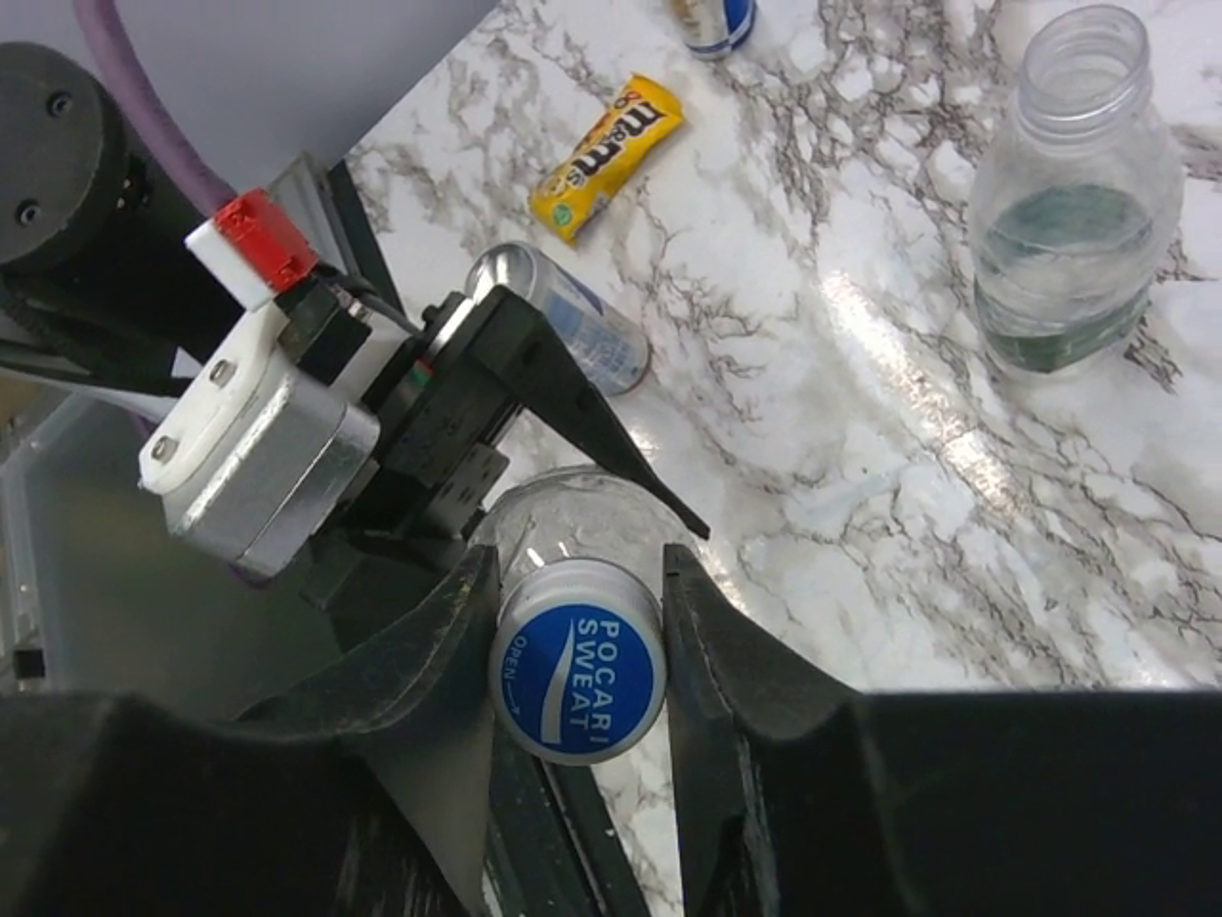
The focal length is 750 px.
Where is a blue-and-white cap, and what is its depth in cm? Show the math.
Pixel: (579, 654)
Endpoints: (577, 560), (577, 763)
Size in pixels = 763 - 560 = 203 px
True size ≈ 3.2 cm
Distance from the camera = focal length · true size / size in pixels = 750 · 3.2 / 203 = 11.8 cm
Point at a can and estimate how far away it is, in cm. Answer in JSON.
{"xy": [604, 342], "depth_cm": 44.5}
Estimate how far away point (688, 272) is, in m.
0.50
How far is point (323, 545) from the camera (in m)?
0.21
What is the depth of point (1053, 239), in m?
0.24
